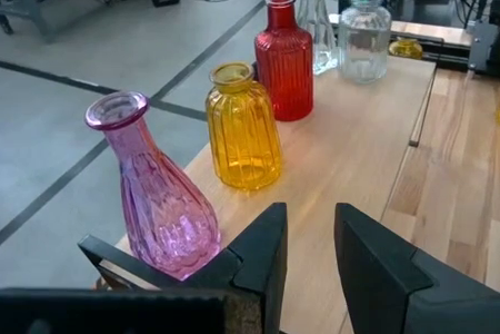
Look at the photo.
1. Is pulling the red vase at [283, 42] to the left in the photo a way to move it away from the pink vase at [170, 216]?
no
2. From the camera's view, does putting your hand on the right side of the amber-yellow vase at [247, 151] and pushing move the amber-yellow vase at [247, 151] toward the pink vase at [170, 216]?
yes
